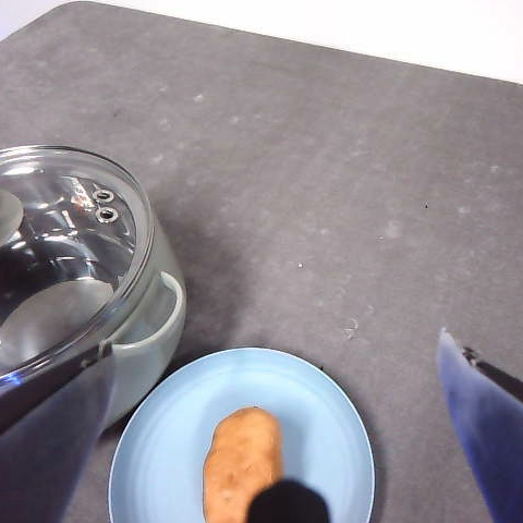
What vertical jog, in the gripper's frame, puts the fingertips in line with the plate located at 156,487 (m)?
The TCP, moving up or down in the gripper frame to center on the plate located at 156,487, needs to go 0.231 m down.
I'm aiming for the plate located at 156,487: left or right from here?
My answer: left.
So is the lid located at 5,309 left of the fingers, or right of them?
I'm going with left.
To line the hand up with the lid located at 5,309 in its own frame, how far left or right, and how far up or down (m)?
The in-plane displacement from the gripper axis to the lid located at 5,309 amounts to 0.264 m left and 0.145 m down.
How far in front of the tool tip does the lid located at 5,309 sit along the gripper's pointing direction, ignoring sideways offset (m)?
Approximately 0.312 m.
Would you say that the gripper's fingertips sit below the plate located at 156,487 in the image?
No.
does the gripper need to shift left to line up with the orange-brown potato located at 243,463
yes
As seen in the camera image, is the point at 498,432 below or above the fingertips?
The point at 498,432 appears below the fingertips in the camera image.
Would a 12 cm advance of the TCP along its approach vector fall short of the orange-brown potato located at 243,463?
yes
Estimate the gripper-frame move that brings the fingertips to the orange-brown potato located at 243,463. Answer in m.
Move 0.025 m left, 0.183 m down and 0.153 m forward.
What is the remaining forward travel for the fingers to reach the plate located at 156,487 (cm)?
Looks like 17.9 cm.
